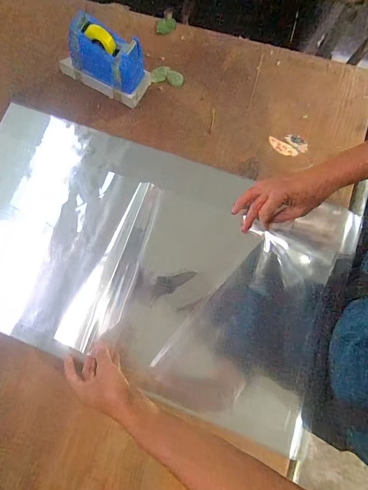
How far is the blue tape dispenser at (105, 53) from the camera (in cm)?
56.4
